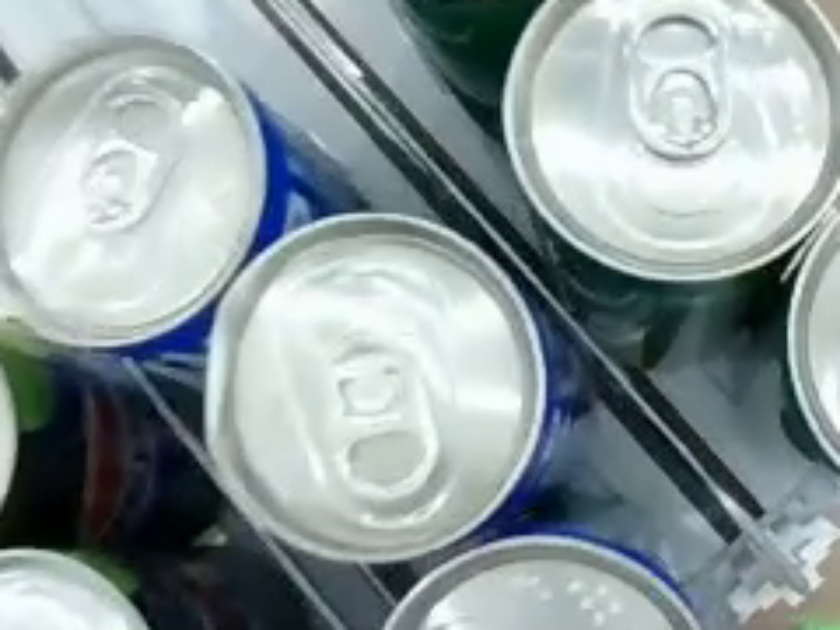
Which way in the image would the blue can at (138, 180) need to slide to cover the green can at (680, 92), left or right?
right
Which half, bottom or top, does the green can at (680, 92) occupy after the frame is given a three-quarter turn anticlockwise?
bottom
